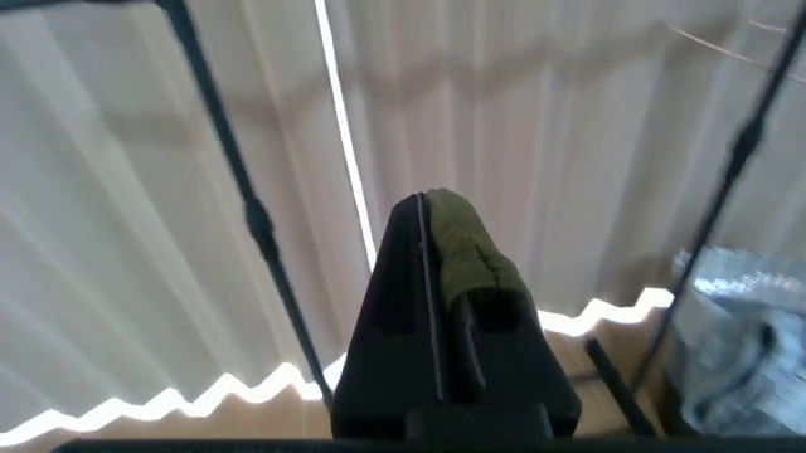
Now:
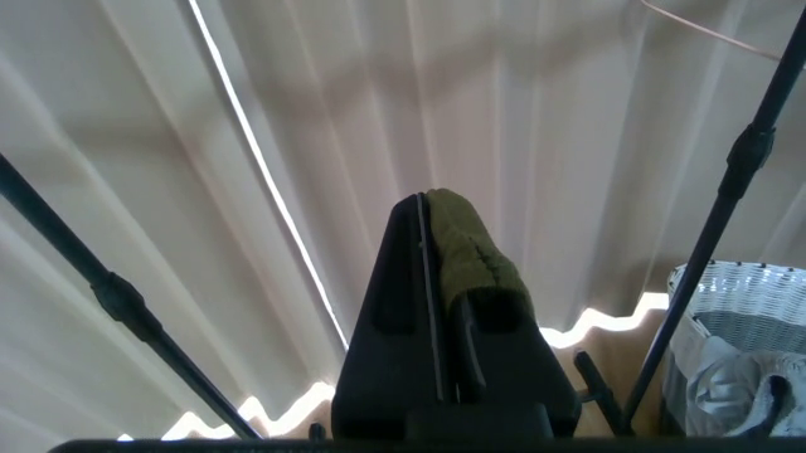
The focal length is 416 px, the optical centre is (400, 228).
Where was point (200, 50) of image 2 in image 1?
[316, 40]
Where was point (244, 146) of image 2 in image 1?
[334, 122]
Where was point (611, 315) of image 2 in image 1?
[616, 304]
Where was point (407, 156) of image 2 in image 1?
[462, 142]
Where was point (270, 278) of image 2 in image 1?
[327, 246]
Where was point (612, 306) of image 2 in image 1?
[617, 297]
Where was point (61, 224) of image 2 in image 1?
[237, 153]
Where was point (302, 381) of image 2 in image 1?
[337, 350]
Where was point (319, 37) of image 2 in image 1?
[408, 36]
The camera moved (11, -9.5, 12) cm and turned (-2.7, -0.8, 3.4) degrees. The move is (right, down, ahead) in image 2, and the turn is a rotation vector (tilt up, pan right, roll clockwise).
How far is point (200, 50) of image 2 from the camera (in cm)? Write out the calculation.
Match in image 1: (316, 40)
Lens distortion: small
Corrected for the turn = (316, 40) rotated by (2.7, 0.8, -3.4) degrees = (308, 22)
Parallax in x = 308 − 200 = 108 px
Pixels from centre = 308 − 400 = -92 px
Depth = (focal length × move right − pixels from centre × move ahead) ÷ parallax = (416 × 11 − (-92) × 12) ÷ 108 = (4576 − (-1104)) ÷ 108 = 5680 ÷ 108 = 52.6 cm
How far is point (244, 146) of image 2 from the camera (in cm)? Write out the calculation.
Match in image 1: (334, 122)
Lens distortion: small
Corrected for the turn = (334, 122) rotated by (2.7, 0.8, -3.4) degrees = (332, 105)
Parallax in x = 332 − 244 = 88 px
Pixels from centre = 332 − 400 = -68 px
Depth = (focal length × move right − pixels from centre × move ahead) ÷ parallax = (416 × 11 − (-68) × 12) ÷ 88 = (4576 − (-816)) ÷ 88 = 5392 ÷ 88 = 61.3 cm
